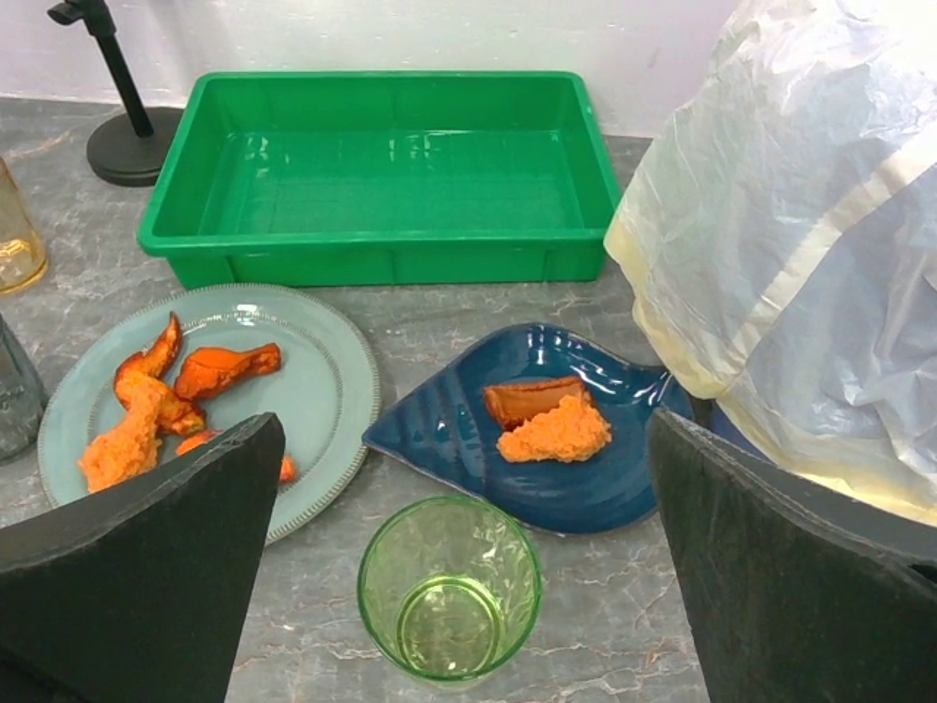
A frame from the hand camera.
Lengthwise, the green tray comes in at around 14.5 inches.
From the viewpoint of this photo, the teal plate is 17.4 inches away.
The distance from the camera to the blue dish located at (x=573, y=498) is 15.6 inches.
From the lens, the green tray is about 23.9 inches away.
